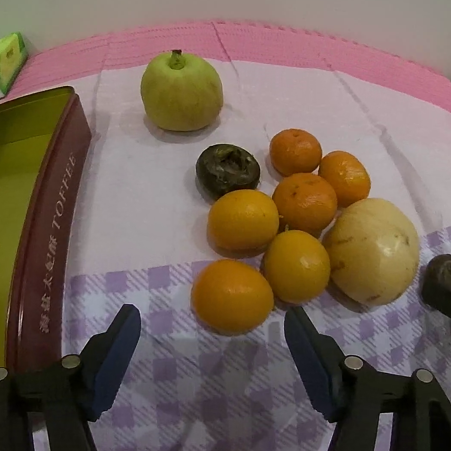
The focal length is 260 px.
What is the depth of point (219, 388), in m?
0.12
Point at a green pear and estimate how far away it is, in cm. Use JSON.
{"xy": [180, 86], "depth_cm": 15.6}
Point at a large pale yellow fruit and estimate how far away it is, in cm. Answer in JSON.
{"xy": [373, 242], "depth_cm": 12.1}
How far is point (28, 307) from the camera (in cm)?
10.2
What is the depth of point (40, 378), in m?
0.06
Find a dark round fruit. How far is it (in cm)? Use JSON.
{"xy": [225, 167], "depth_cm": 16.0}
